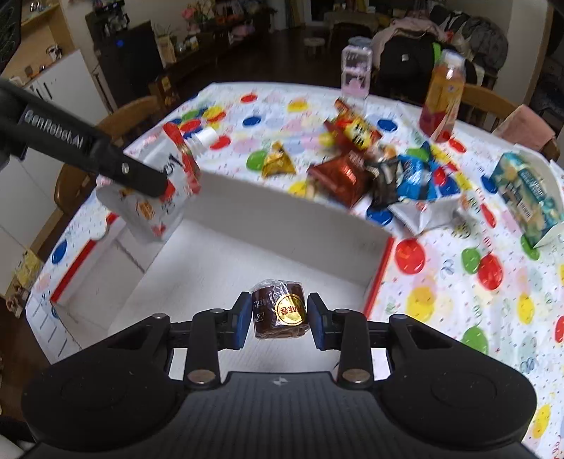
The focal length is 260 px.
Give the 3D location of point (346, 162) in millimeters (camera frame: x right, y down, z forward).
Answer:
(92, -99, 345)

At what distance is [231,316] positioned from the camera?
0.323ft

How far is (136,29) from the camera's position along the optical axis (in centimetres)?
146.9

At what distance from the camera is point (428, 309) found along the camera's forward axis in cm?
26.6

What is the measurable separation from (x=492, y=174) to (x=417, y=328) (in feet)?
1.532

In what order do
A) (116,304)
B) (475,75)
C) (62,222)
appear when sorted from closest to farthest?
(116,304), (475,75), (62,222)

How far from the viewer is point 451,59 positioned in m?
0.302

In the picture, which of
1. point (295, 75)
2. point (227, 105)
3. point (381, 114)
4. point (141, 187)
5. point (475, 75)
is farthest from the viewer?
point (295, 75)

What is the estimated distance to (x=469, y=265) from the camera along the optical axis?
28.6cm

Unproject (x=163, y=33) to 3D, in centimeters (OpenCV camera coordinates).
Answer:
(-126.5, -219.7, 203.9)

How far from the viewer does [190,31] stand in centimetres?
236.9

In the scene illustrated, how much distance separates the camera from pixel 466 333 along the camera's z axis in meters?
0.241

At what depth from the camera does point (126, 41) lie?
144.5 cm

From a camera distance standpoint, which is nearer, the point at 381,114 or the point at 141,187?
the point at 141,187

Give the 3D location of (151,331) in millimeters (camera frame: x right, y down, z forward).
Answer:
(-42, 31, 75)

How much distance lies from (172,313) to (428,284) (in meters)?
0.315

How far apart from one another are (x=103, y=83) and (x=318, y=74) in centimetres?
205.7

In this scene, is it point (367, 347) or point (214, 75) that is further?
point (214, 75)

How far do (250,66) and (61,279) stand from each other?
9.731 ft

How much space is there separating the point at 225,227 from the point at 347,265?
0.524 feet

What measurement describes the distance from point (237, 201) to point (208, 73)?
9.676ft

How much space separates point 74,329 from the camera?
194 mm

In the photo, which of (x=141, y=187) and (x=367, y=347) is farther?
(x=141, y=187)
